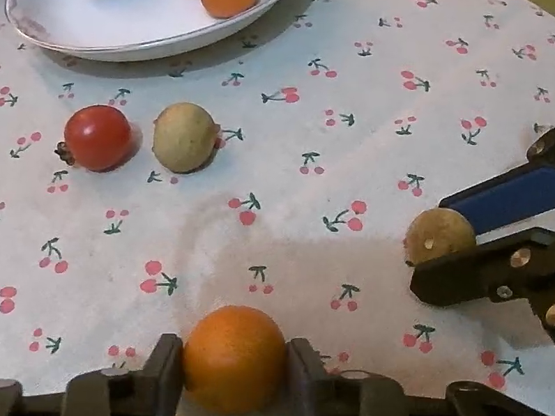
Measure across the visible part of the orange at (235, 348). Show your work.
Real span ~ 3.2 cm
Edge pixels: (235, 306), (235, 414)
Apparent span = 414 - 306 = 108 px
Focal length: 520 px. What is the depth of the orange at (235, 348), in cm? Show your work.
Distance from the camera = focal length * real span / apparent span = 520 * 3.2 / 108 = 15.4 cm
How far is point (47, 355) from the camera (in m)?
0.178
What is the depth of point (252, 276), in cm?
19.1
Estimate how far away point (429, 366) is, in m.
0.164
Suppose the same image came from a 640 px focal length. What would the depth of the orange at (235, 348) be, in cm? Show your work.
Distance from the camera = focal length * real span / apparent span = 640 * 3.2 / 108 = 19.0 cm
